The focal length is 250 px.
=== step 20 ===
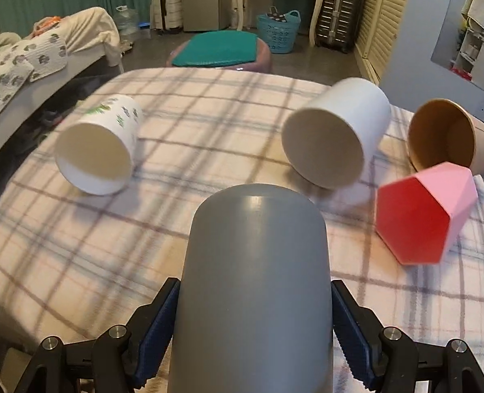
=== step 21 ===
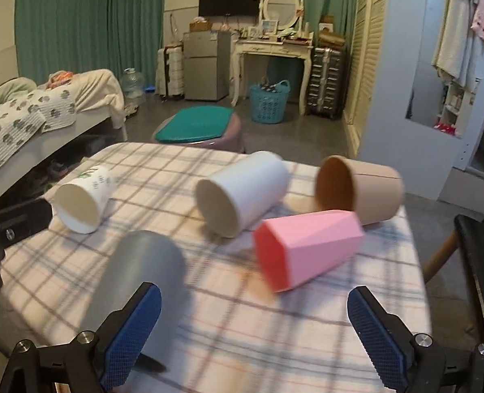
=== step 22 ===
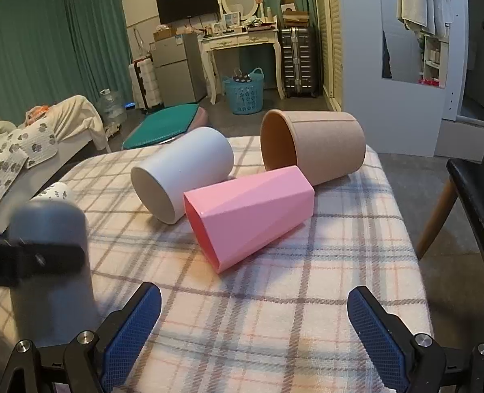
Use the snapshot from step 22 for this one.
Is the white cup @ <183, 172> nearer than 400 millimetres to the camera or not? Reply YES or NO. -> YES
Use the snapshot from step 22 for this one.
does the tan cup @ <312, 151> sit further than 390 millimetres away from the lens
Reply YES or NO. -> NO
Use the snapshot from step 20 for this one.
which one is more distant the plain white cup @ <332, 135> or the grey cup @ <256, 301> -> The plain white cup
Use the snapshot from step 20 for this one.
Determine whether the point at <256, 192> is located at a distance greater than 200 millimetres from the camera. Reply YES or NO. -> NO
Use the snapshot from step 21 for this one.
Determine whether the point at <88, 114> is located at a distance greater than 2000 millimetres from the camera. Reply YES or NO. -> NO
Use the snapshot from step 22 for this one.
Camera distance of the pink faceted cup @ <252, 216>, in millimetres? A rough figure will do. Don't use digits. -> One hundred seventy-four millimetres
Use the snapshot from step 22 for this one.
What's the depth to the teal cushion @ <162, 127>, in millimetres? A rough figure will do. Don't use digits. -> Six hundred fifty-six millimetres
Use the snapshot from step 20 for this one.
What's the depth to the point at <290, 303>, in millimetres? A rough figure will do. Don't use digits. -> Eighty-two millimetres
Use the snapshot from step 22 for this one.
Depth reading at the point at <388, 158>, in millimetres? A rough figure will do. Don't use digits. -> One thousand two hundred twenty-eight millimetres
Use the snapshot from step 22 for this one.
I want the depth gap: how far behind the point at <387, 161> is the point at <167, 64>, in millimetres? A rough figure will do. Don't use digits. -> One thousand one hundred twelve millimetres
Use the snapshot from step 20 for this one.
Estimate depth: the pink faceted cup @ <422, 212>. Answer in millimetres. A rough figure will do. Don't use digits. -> One hundred twenty-six millimetres
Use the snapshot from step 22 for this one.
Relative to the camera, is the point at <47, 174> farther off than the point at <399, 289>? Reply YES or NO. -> YES
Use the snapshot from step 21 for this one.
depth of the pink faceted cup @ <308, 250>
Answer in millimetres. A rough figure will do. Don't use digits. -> One hundred ninety-one millimetres
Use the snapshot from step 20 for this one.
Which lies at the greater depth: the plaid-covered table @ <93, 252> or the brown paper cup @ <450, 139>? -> The brown paper cup
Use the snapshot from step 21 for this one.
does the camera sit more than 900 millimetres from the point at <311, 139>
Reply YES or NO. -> YES
